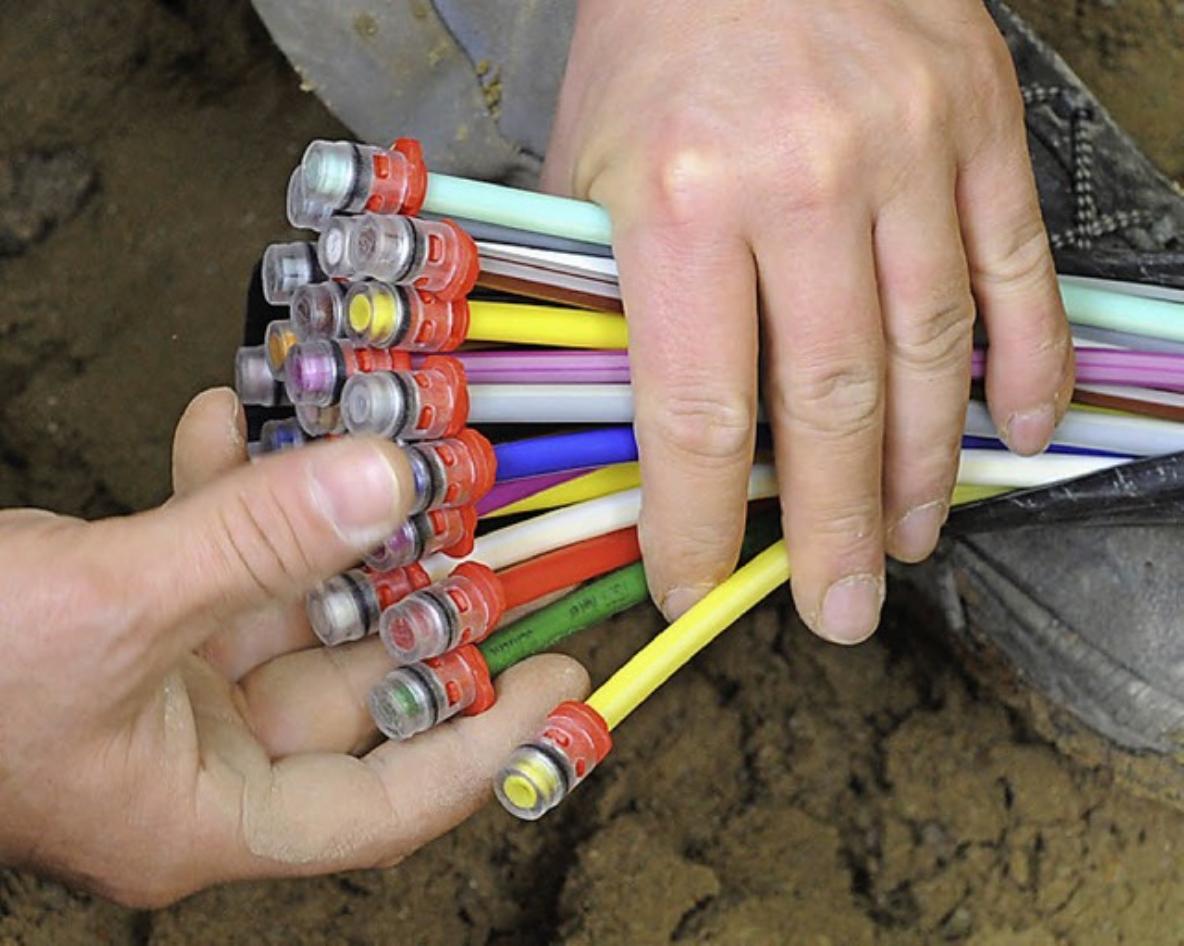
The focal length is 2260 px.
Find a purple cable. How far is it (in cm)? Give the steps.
Pixel: (544, 367)
Edges: (450, 354), (628, 369)
Apparent size = sqrt((628 - 450)**2 + (369 - 354)**2) = 179 px
Physical size ~ 2.9 cm
Depth = focal length * physical size / apparent size = 2260 * 2.9 / 179 = 36.6 cm
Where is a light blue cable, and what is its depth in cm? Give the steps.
Pixel: (518, 208)
Edges: (428, 189), (611, 228)
Apparent size = sqrt((611 - 428)**2 + (228 - 189)**2) = 187 px
Physical size ~ 3.0 cm
Depth = focal length * physical size / apparent size = 2260 * 3.0 / 187 = 36.3 cm
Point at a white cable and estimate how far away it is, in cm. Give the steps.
Pixel: (572, 526)
Edges: (424, 567), (772, 471)
Apparent size = sqrt((772 - 424)**2 + (567 - 471)**2) = 361 px
Physical size ~ 6.0 cm
Depth = focal length * physical size / apparent size = 2260 * 6.0 / 361 = 37.6 cm
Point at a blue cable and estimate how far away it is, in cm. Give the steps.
Pixel: (1049, 448)
Edges: (962, 441), (1131, 456)
Apparent size = sqrt((1131 - 962)**2 + (456 - 441)**2) = 170 px
Physical size ~ 3.0 cm
Depth = focal length * physical size / apparent size = 2260 * 3.0 / 170 = 39.9 cm
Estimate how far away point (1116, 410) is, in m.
0.395
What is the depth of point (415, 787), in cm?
37.5
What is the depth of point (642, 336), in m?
0.359
